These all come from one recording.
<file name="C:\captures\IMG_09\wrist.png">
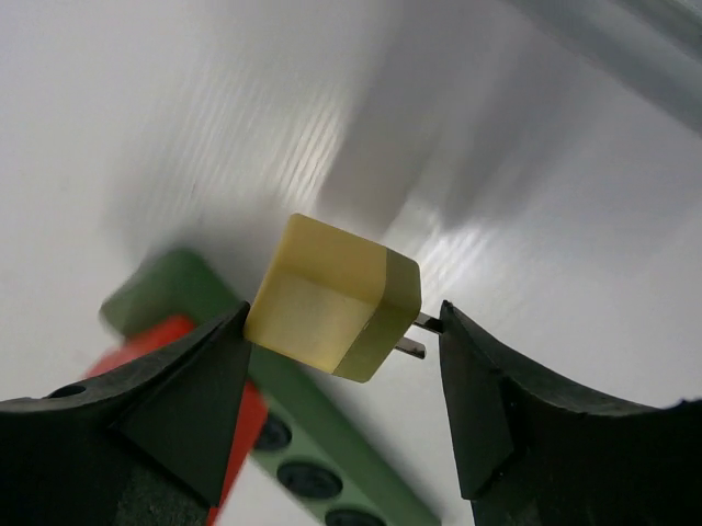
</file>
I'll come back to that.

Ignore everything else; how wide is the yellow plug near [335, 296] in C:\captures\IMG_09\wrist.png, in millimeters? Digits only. 43
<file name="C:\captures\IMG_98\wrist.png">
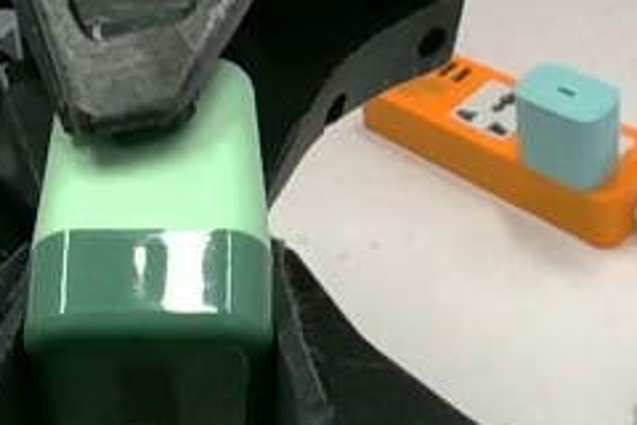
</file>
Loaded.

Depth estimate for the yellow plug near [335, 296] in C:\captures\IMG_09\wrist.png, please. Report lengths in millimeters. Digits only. 119
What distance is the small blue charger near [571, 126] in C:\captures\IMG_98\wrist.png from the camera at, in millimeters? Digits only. 443
